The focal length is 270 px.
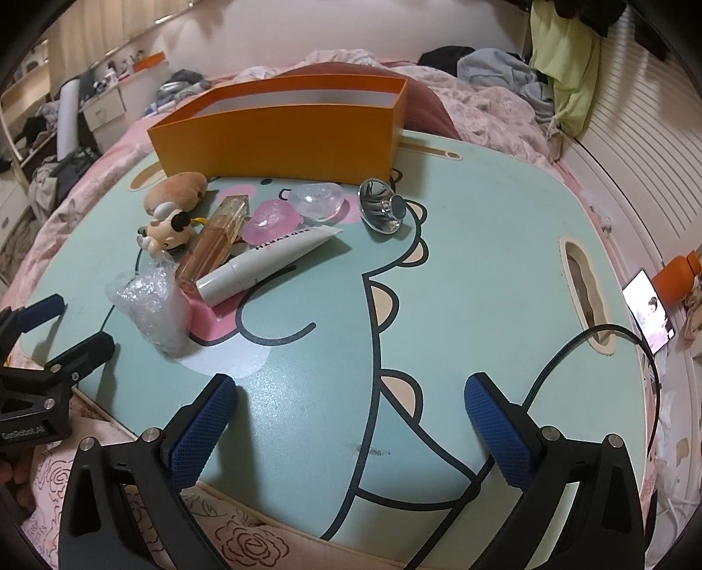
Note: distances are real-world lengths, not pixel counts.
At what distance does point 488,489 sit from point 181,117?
39.4cm

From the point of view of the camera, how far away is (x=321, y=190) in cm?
17.1

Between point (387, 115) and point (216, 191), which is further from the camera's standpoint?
point (216, 191)

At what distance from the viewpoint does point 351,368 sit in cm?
11.7

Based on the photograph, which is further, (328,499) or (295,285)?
(295,285)

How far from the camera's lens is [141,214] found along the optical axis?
0.633ft

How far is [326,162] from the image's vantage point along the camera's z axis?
18.2 cm

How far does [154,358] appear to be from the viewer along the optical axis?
116 mm

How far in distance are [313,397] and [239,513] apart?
6.3cm

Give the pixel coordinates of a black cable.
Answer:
(546, 370)

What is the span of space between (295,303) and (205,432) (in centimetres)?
7.7

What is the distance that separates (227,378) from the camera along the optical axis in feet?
0.336

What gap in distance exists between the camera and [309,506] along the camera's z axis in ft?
0.270

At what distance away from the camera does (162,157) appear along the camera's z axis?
0.649ft

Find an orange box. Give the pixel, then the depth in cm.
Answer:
(281, 136), 16.7 cm

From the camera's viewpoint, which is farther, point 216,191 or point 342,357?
point 216,191

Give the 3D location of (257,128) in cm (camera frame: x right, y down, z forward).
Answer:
(-6.8, -12.6, 16.3)

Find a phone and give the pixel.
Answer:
[650,315]

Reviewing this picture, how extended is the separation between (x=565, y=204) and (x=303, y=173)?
25.9 centimetres

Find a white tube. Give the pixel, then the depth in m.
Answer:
[268, 263], 0.135 m

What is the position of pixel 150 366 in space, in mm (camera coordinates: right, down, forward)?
(-108, 36, 114)
